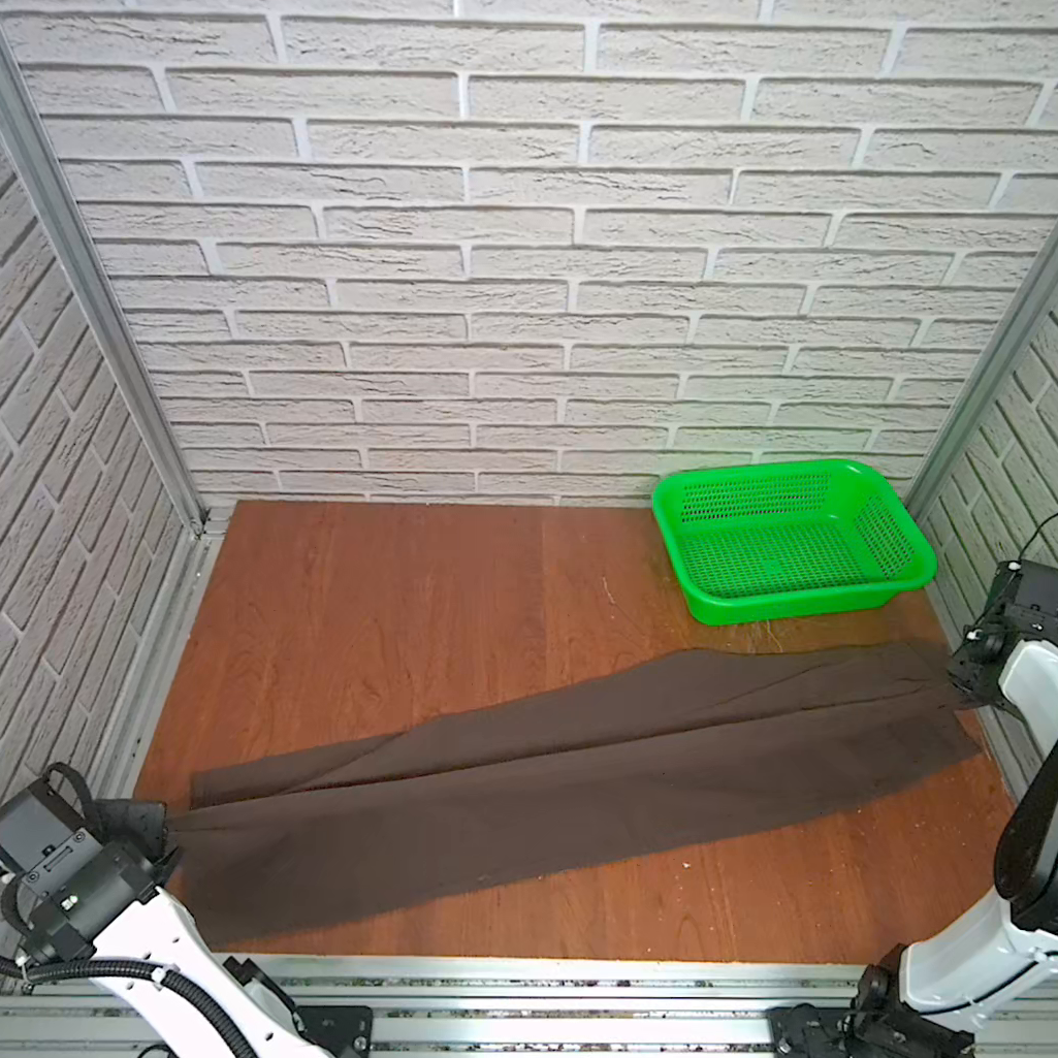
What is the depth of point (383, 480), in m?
1.236
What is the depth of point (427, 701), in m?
1.024
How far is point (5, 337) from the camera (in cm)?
80.9
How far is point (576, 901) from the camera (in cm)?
84.9
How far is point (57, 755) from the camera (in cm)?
90.0
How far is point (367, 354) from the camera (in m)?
1.061
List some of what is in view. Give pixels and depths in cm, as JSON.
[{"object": "green plastic basket", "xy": [742, 542], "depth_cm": 121.6}]
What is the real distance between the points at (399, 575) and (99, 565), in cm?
41.1
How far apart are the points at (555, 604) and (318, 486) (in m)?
0.446
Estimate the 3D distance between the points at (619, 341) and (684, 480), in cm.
26.7
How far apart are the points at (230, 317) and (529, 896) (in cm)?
83.8
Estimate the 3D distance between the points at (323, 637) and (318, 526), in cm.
21.9
